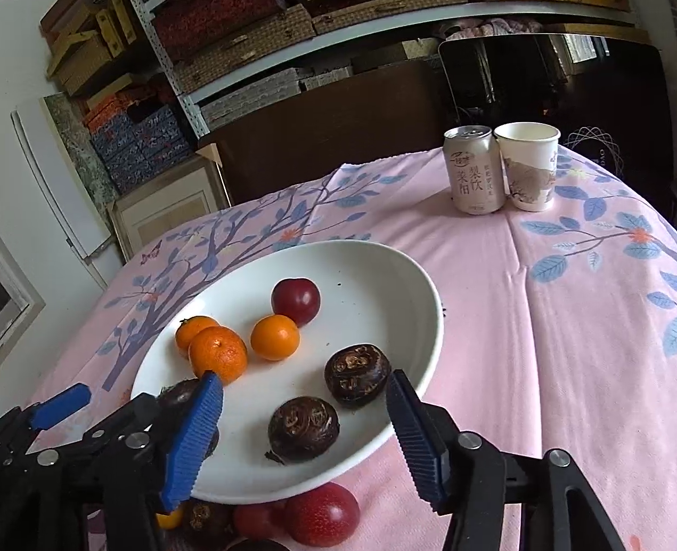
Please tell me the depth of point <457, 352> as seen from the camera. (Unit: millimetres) 215
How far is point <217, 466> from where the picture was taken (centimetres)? 17.9
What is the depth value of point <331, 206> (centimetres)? 46.9
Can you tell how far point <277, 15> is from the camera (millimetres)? 828
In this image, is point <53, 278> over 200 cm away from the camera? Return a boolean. False
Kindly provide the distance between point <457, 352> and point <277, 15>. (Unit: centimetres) 113.9
